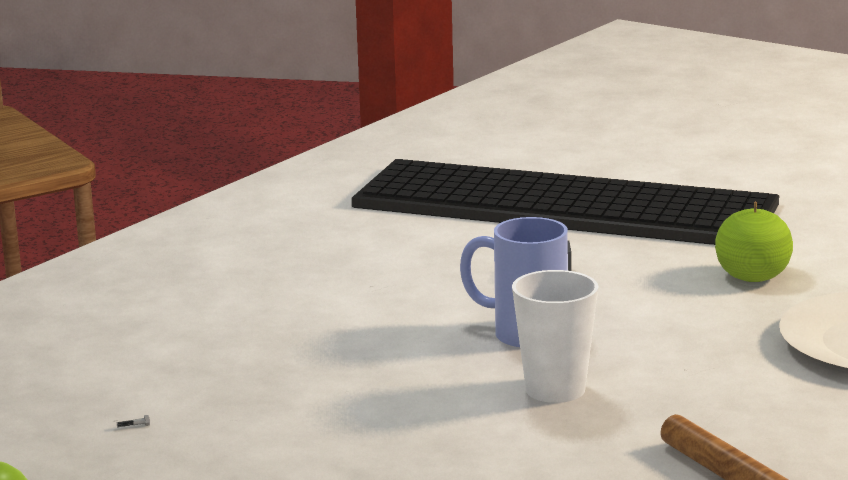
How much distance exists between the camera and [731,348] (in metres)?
1.716

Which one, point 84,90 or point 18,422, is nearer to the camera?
point 18,422

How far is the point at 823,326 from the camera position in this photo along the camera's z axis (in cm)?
174.0

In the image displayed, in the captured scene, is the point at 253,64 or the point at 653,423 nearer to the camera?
the point at 653,423

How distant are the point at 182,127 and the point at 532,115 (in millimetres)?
2450

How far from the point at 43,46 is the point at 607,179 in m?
3.366

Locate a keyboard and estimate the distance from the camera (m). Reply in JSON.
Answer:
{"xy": [558, 200], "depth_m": 2.033}

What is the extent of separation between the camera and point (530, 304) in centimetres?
158.9

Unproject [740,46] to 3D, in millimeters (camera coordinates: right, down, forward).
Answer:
(429, -262, 2626)

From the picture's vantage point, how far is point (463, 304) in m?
1.825

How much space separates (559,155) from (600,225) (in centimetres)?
25.3

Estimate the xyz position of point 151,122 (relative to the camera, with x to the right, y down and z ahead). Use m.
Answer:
(-0.667, -0.288, 4.748)

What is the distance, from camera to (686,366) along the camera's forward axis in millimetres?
1684

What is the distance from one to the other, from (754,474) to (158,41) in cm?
384.6

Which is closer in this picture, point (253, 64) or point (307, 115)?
point (307, 115)

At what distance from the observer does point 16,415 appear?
1.630 m

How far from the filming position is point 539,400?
162.9 centimetres

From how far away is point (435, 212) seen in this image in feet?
6.705
